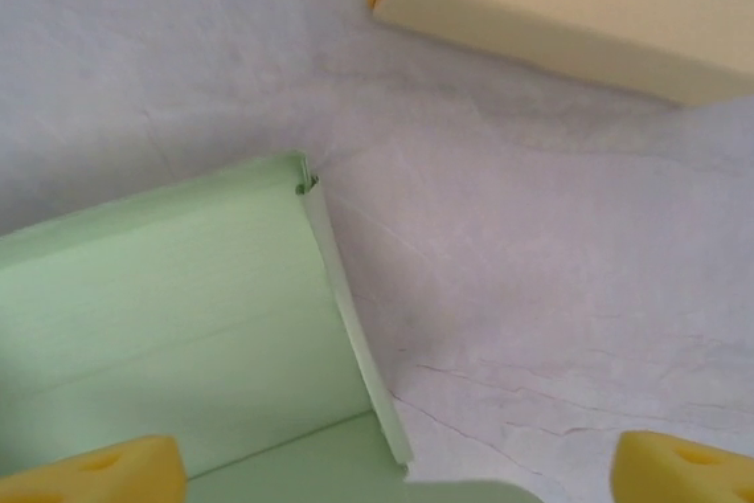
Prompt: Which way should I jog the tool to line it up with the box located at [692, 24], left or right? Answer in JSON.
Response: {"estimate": "right"}

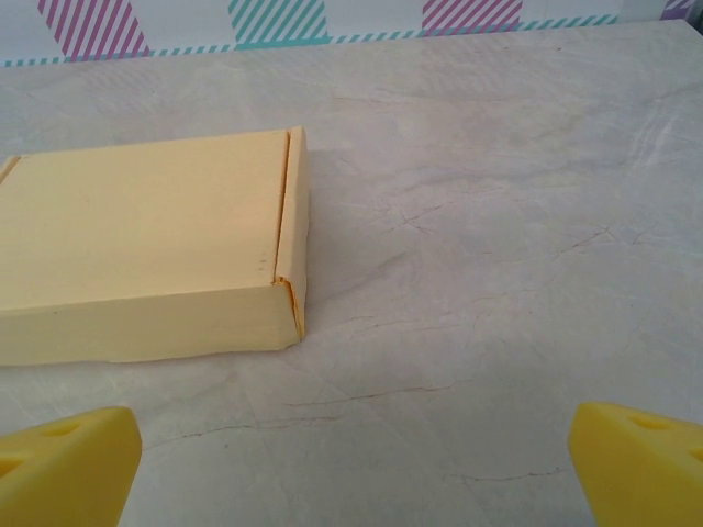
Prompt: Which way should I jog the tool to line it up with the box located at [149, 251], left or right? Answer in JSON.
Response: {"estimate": "left"}

